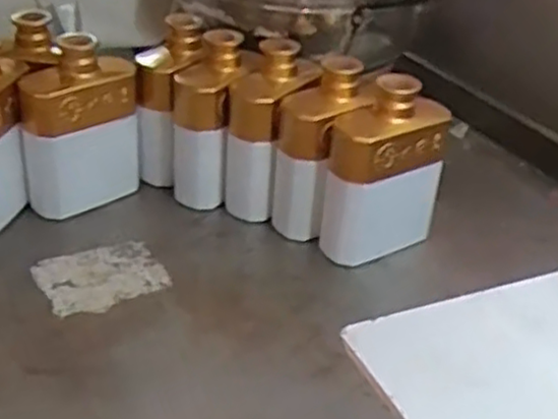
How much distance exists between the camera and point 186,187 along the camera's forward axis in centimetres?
73.0

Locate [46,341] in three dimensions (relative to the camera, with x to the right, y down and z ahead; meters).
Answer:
(-0.183, 0.104, 0.569)

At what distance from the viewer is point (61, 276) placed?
2.094 feet

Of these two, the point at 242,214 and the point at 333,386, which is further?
the point at 242,214

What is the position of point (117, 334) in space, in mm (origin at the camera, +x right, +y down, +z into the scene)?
(-130, 100, 585)

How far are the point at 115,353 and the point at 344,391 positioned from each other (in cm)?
18.0

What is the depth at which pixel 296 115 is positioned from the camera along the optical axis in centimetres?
63.5

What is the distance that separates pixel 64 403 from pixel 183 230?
22.8 centimetres

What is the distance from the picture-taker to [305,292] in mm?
633

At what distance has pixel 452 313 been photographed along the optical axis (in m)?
0.445

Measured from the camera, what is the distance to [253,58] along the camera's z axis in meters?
0.683

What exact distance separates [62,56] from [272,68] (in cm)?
20.7

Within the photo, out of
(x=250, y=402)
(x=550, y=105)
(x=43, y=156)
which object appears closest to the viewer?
(x=250, y=402)

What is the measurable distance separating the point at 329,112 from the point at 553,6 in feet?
1.074

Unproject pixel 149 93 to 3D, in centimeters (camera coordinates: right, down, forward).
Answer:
(-12.4, -11.2, 70.1)

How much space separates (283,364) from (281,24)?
1.290 ft

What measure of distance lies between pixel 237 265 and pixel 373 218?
13.2cm

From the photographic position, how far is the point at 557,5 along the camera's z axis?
79.2cm

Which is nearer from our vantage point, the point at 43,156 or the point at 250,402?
the point at 250,402

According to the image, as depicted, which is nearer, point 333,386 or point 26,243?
point 333,386

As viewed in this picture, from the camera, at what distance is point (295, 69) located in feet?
2.166

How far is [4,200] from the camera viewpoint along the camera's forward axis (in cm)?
80.9

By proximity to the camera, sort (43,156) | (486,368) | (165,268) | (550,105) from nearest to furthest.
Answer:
(486,368)
(165,268)
(43,156)
(550,105)
